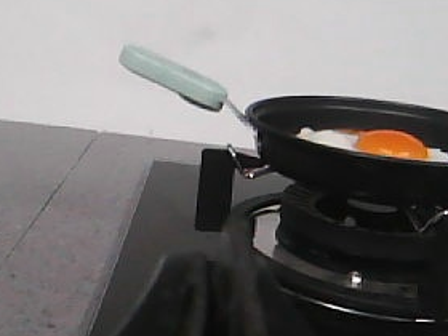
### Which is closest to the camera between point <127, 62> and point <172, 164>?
Point <127, 62>.

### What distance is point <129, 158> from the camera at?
66.9 cm.

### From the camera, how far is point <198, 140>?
75.3 cm.

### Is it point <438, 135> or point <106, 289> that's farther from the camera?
Point <438, 135>.

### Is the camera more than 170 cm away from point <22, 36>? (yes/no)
No.

